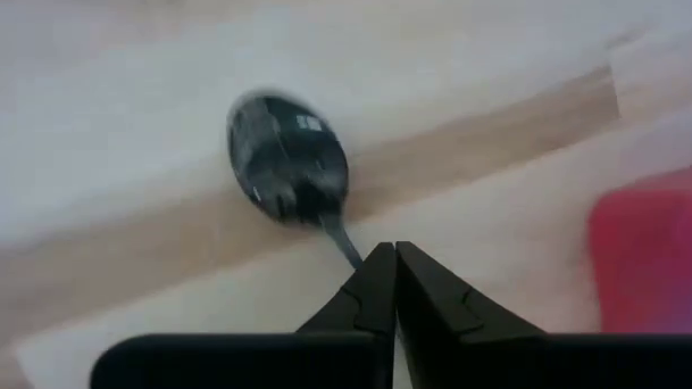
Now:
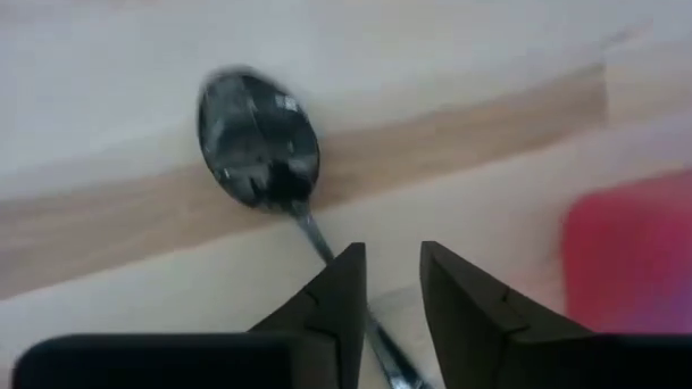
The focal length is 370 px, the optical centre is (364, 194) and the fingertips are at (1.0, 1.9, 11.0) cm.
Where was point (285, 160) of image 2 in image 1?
[313, 177]
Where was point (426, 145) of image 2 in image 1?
[451, 153]
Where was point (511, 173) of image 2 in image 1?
[534, 175]
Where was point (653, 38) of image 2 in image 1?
[654, 39]
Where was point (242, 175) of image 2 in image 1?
[270, 194]
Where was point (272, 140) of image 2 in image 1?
[298, 159]
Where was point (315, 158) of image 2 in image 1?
[343, 173]
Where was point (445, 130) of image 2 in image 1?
[467, 137]
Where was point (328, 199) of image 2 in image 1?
[360, 212]
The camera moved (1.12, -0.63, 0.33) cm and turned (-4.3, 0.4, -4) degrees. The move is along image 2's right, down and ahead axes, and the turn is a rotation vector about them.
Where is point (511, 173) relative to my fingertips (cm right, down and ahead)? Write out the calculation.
In image 1: (534, 175)
Lens distortion: small
With the camera's turn undone = (534, 175) rotated by (4.3, -0.4, 4) degrees = (534, 159)
Shift in x = 534 − 511 = 23 px
Pixels from centre = 534 − 364 = 170 px
Depth = (focal length × move right − pixels from centre × move ahead) / shift = (370 × 1.12 − 170 × 0.33) / 23 = (414.4 − 56.1) / 23 = 358.3 / 23 = 15.6 cm
Right of the camera = (x − centre x) × depth / focal length = (511 − 364) × 15.6 / 370 = 6.2 cm
Down from the camera = (y − centre y) × depth / focal length = (173 − 194) × 15.6 / 370 = -0.9 cm
From the fingertips = (right, down, depth) − fingertips = (6.2, -0.9, 15.6) − (1.0, 1.9, 11.0) = (5.2, -2.8, 4.6) cm
Would the fingertips close on that exact spot? no
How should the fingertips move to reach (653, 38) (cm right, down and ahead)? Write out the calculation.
In image 1: (654, 39)
Lens distortion: small
With the camera's turn undone = (654, 39) rotated by (4.3, -0.4, 4) degrees = (671, 28)
Shift in x = 671 − 653 = 18 px
Pixels from centre = 671 − 364 = 307 px
Depth = (focal length × move right − pixels from centre × move ahead) / shift = (370 × 1.12 − 307 × 0.33) / 18 = (414.4 − 101.31) / 18 = 313.09 / 18 = 17.4 cm
Right of the camera ≈ 13.8 cm
Down from the camera ≈ -7.5 cm
From the fingertips = (right, down, depth) − fingertips = (13.8, -7.5, 17.4) − (1.0, 1.9, 11.0) = (12.8, -9.4, 6.4) cm
Would the fingertips close on that exact spot? no
